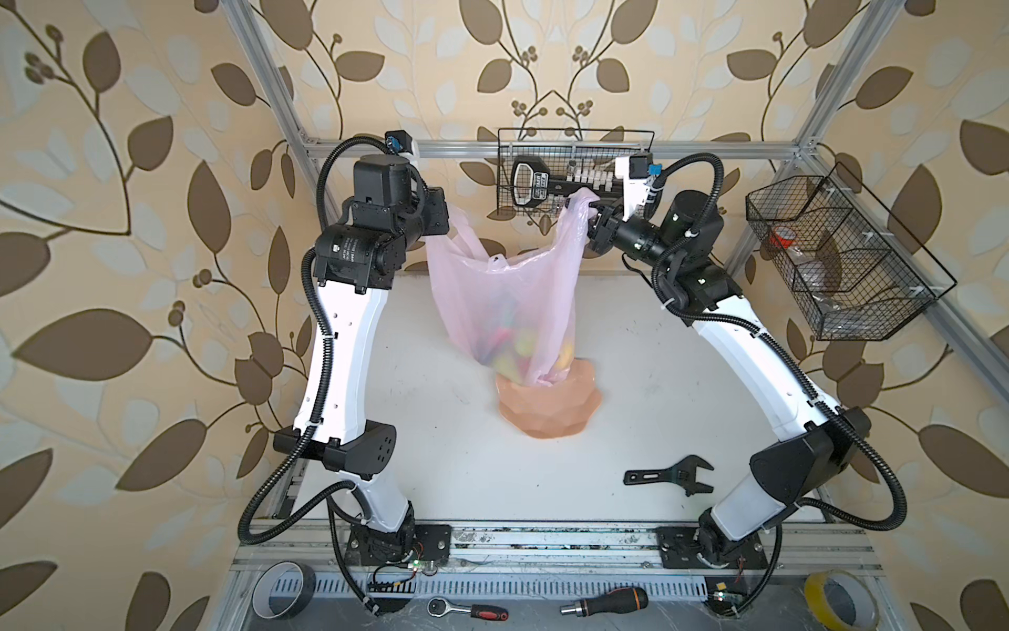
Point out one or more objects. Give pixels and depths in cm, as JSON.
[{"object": "black adjustable wrench", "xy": [684, 471], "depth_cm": 83.4}, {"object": "black tape roll", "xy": [280, 590], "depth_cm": 71.7}]
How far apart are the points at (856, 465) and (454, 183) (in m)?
1.11
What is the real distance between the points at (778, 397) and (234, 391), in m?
0.91
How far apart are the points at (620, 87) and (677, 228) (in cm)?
50.4
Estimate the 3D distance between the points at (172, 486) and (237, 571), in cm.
24.7
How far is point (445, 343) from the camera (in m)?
0.85
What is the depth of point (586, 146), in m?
0.91
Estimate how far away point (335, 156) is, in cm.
53.9
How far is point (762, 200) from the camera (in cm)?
87.2
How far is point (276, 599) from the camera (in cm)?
70.0
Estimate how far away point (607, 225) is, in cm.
56.1
